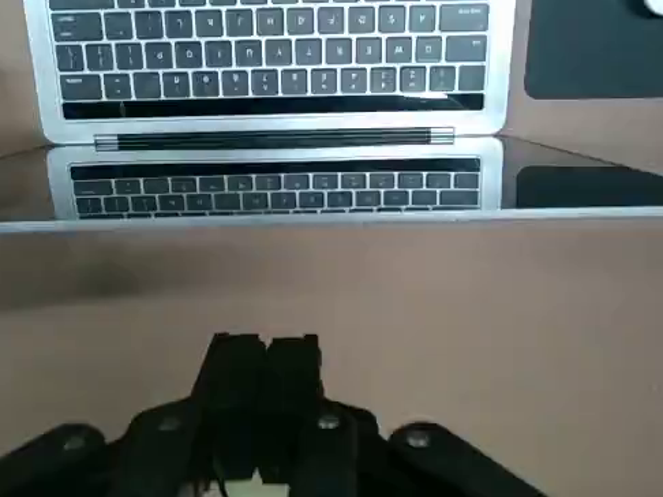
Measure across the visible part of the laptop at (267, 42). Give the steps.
Physical span ≈ 30.8 cm
Edges: (30, 42), (512, 42)
Span in pixels = 512 − 30 = 482 px
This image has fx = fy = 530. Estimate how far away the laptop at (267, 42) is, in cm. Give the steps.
Depth = focal length × physical span / span in pixels = 530 × 30.8 / 482 = 33.9 cm
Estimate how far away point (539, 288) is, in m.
0.389
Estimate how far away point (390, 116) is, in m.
0.349
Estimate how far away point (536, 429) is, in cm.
42.5
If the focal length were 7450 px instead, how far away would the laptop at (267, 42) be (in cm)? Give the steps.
Depth = focal length × physical span / span in pixels = 7450 × 30.8 / 482 = 476.1 cm
